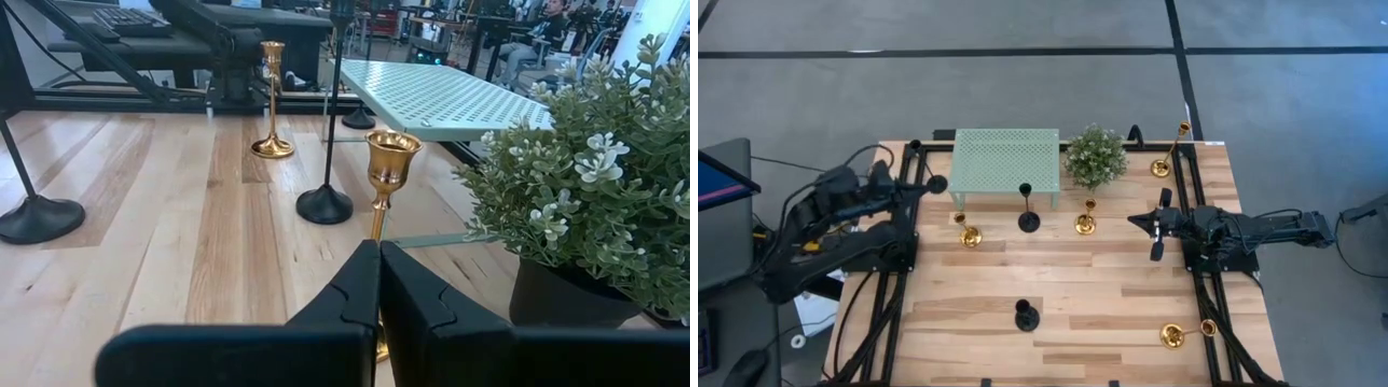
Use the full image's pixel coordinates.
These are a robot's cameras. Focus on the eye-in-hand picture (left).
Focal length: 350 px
<question>Left or right of the claw is the gold holder near (390, 161)? Answer in JSON.</question>
<answer>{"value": "right"}</answer>
<question>How much approach distance remains between the fingertips and the gold holder near (390, 161) in cm? Round it. Answer in JSON.</question>
<answer>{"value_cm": 9}</answer>
